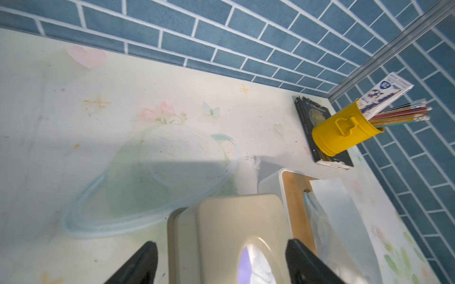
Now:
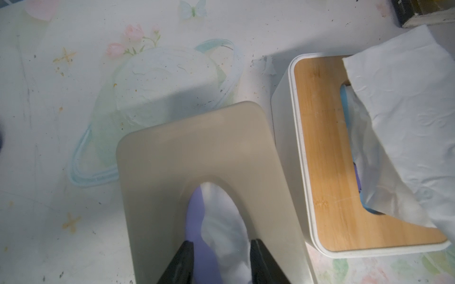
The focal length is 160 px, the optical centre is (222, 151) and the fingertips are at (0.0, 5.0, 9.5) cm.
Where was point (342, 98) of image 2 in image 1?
[304, 198]
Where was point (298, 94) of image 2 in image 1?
[285, 191]
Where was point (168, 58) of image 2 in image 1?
[191, 135]
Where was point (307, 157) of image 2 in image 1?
[293, 234]
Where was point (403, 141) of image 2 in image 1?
[342, 232]
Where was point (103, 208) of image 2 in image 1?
[98, 267]
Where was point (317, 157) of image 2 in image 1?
[297, 234]
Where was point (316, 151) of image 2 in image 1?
[297, 230]
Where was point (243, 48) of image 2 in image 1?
[241, 146]
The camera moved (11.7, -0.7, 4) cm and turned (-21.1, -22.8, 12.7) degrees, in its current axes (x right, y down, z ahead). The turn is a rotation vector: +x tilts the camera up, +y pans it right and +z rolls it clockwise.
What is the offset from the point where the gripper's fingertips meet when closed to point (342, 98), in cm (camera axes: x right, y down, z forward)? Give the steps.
Match in image 1: (304, 198)
Lens distortion: small
With the camera's turn undone = (304, 198) rotated by (21.1, 22.8, -12.7) degrees = (414, 109)
Parallax in x = 414 - 342 = 72 px
Pixels from centre = 414 - 222 = 192 px
Depth = (focal length * move right - pixels from centre * move ahead) / parallax = (160 * 11.7 - 192 * 4) / 72 = (1872 - 768) / 72 = 1104 / 72 = 15.3 cm
Right of the camera ≈ 11.5 cm
Down from the camera ≈ -4.8 cm
Offset = (right, down, depth) - fingertips = (11.5, -4.8, 15.3) - (0.0, 5.0, 9.5) = (11.5, -9.8, 5.8) cm
Between the fingers? no
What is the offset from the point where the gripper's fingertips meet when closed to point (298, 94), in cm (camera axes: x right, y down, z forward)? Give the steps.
Match in image 1: (285, 191)
Lens distortion: small
With the camera's turn undone = (285, 191) rotated by (21.1, 22.8, -12.7) degrees = (380, 106)
Parallax in x = 380 - 298 = 82 px
Pixels from centre = 380 - 222 = 158 px
Depth = (focal length * move right - pixels from centre * move ahead) / parallax = (160 * 11.7 - 158 * 4) / 82 = (1872 - 632) / 82 = 1240 / 82 = 15.1 cm
Right of the camera ≈ 7.3 cm
Down from the camera ≈ -5.1 cm
Offset = (right, down, depth) - fingertips = (7.3, -5.1, 15.1) - (0.0, 5.0, 9.5) = (7.3, -10.1, 5.6) cm
Between the fingers? no
